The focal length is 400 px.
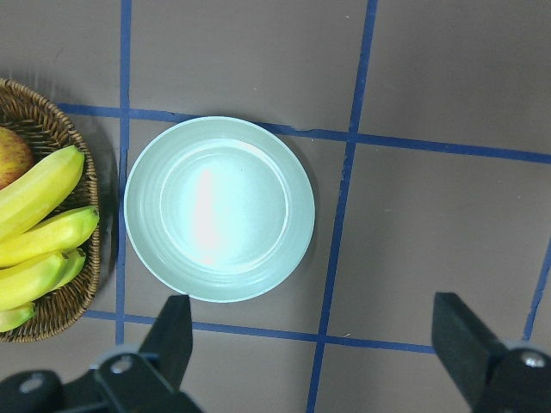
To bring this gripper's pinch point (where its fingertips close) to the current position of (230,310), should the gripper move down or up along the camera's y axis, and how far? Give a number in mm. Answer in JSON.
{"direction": "down", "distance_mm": 84}

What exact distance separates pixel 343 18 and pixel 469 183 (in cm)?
21.6

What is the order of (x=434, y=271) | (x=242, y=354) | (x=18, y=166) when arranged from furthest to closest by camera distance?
(x=242, y=354) > (x=434, y=271) > (x=18, y=166)

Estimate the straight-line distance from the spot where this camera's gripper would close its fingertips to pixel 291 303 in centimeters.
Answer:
31.8

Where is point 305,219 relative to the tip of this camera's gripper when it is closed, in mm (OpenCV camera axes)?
(13, -23, 263)

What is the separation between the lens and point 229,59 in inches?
15.94

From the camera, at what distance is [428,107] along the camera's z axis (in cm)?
41.2

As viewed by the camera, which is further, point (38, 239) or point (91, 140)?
point (91, 140)

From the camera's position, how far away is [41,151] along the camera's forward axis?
0.419 meters

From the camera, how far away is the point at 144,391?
8.7 cm

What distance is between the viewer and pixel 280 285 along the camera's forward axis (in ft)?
1.518

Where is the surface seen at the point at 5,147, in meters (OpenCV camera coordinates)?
(-0.256, -0.053, 0.370)

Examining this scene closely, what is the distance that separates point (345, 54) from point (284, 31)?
6.5cm

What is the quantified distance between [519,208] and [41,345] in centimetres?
57.6

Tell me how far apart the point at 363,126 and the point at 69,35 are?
31.1cm

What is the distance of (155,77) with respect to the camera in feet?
1.345

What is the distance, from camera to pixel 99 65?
1.339 ft

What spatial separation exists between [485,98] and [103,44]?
390 mm

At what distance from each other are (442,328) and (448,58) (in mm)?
343

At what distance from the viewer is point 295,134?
0.421 meters

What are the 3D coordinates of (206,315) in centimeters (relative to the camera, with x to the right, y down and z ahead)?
(-8.9, 12.9, 47.3)

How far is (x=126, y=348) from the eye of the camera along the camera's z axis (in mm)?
483

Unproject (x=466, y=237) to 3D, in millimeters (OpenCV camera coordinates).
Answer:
(203, 35, 445)

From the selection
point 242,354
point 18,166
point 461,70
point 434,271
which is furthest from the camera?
point 242,354

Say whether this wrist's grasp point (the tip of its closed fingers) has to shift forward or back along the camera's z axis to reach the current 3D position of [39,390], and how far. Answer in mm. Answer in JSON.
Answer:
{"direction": "back", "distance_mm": 69}

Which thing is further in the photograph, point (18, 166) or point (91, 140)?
point (91, 140)

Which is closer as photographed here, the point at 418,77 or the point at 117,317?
the point at 418,77
